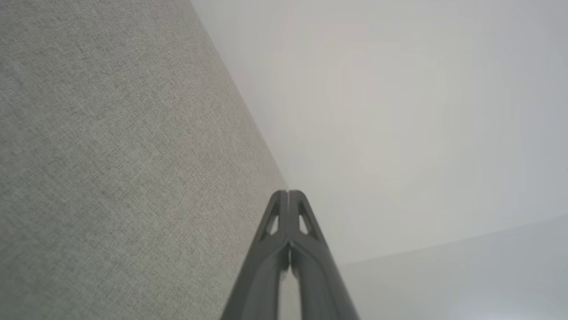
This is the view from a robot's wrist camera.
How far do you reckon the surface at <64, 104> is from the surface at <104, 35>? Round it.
Close to 8 centimeters.
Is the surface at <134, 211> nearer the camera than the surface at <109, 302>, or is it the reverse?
The surface at <109, 302> is closest.
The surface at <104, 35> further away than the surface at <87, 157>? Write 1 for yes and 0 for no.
1
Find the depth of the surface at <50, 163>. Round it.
That's 15 centimeters.
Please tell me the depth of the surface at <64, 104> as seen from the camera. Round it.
The depth is 17 centimeters.
